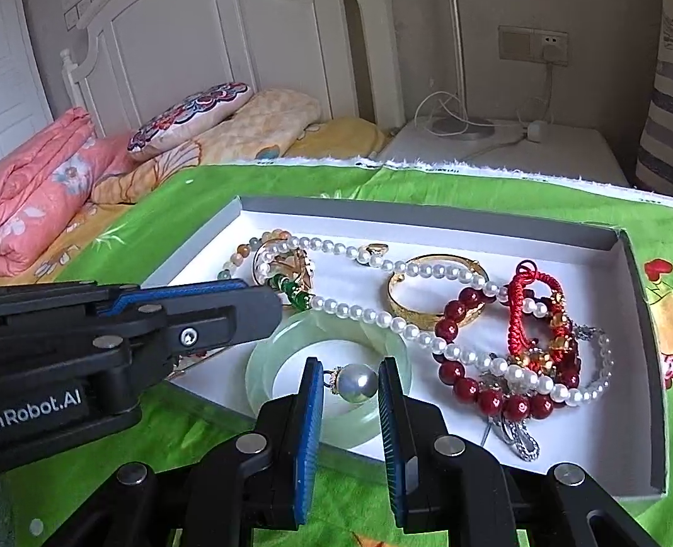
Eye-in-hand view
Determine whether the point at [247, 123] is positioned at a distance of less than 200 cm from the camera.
yes
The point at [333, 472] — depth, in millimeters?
Roughly 151 mm from the viewpoint.
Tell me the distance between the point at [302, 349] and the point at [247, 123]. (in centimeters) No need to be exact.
roughly 81 cm
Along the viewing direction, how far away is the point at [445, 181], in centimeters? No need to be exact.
About 32 cm.
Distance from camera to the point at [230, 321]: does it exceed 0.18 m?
no
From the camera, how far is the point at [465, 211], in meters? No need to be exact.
Maybe 0.24 m.
